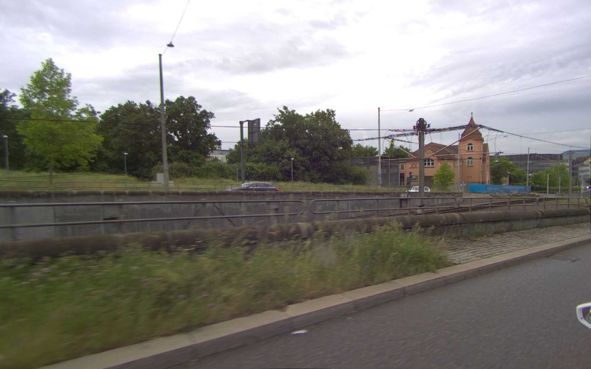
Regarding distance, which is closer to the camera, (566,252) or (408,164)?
(566,252)

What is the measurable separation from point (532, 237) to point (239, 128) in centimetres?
2694

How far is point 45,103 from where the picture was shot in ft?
80.2

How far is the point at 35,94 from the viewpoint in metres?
25.1

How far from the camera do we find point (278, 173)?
1934 inches

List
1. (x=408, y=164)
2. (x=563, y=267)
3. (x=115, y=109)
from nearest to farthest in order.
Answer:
1. (x=563, y=267)
2. (x=115, y=109)
3. (x=408, y=164)

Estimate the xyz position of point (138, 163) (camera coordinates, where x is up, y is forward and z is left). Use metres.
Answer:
(3.54, 47.04, 24.73)

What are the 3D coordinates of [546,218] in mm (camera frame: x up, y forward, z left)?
(-1106, 11102, -9114)

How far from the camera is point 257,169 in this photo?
46466 millimetres

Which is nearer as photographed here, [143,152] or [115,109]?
[143,152]

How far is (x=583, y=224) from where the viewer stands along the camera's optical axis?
440 inches

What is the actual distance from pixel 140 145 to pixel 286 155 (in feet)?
72.5

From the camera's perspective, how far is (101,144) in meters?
49.8

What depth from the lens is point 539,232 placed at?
9.00m

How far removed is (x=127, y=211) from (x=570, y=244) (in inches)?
704

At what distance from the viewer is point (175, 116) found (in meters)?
46.2

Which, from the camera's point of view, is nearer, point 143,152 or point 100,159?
point 100,159

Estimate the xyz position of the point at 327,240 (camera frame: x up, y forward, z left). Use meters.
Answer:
(-0.93, 5.48, -0.55)

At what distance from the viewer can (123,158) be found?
46.1m

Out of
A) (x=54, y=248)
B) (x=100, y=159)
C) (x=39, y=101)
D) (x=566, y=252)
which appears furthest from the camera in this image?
(x=100, y=159)

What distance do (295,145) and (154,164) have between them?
23.2 meters

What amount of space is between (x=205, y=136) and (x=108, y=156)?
13607 mm

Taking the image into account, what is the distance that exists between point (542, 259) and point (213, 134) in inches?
1897
